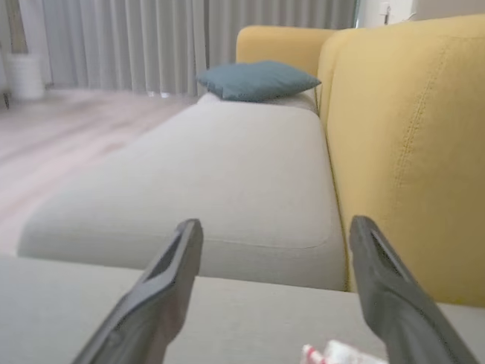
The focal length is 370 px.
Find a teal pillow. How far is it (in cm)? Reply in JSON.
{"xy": [245, 82], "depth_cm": 160.3}
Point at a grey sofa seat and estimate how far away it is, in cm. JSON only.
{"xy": [226, 167], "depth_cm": 78.4}
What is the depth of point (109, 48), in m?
3.593
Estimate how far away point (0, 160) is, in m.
1.759
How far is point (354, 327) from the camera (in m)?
0.362
